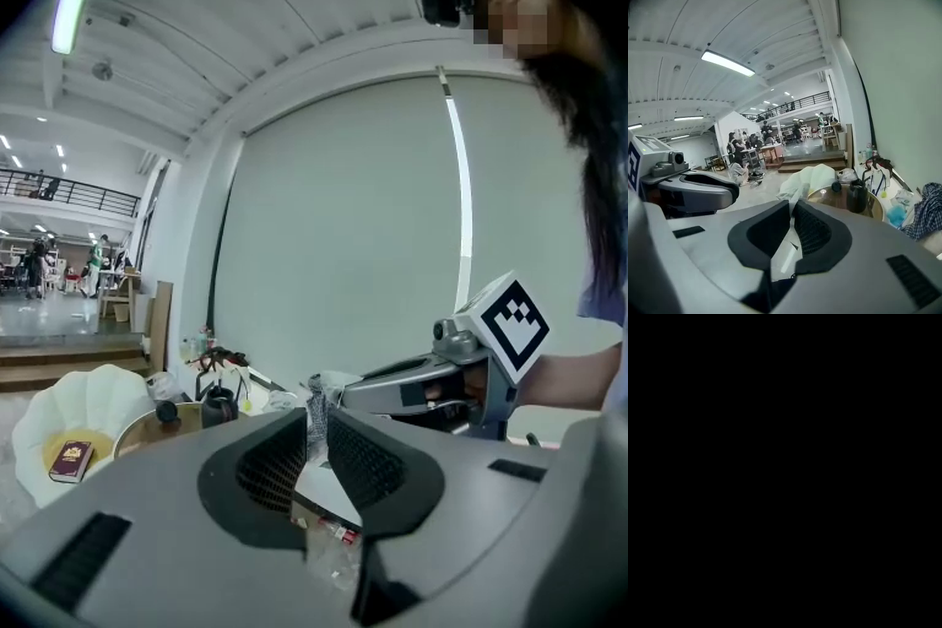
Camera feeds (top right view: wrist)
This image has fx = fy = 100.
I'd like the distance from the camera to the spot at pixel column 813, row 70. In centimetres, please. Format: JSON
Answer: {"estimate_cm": 198.7}
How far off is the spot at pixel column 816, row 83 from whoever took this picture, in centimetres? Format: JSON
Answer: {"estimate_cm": 531.9}
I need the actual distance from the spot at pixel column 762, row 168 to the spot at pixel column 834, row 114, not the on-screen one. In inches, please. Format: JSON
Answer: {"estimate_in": 215.4}
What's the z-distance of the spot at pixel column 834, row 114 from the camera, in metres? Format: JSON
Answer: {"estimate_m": 5.560}
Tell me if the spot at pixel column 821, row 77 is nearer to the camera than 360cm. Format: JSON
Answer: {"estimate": false}
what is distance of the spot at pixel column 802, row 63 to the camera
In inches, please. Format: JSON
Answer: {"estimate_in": 80.7}
